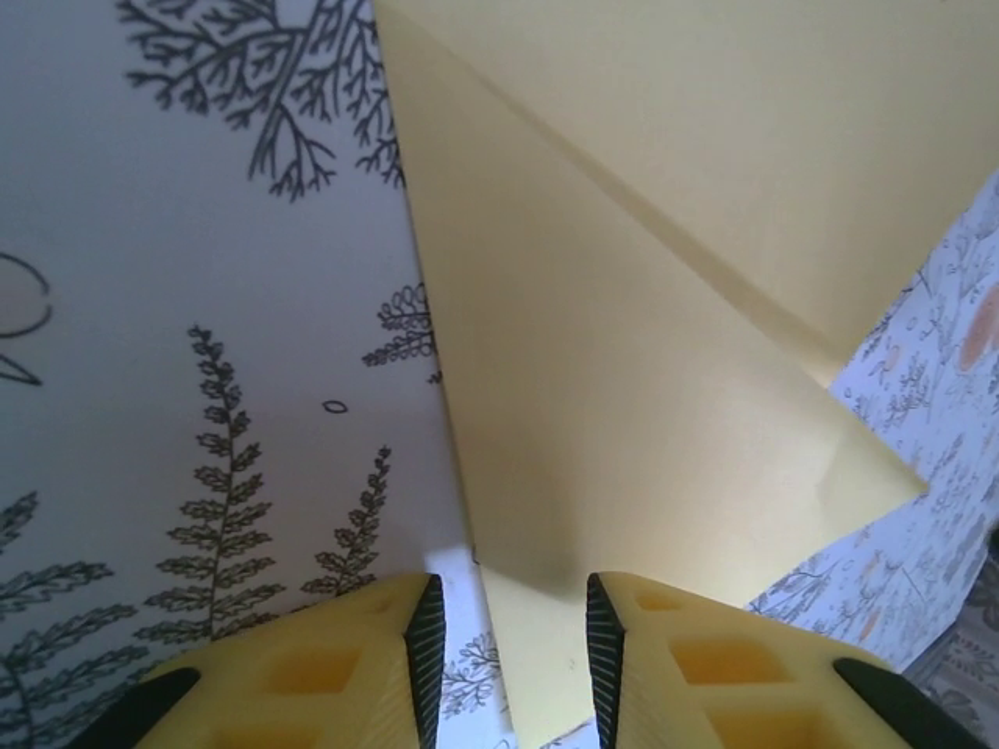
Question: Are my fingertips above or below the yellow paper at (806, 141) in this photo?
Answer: below

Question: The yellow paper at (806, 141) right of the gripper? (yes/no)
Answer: yes

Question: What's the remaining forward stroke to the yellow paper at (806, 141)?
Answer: roughly 56 mm

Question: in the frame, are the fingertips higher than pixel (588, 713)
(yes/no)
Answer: yes

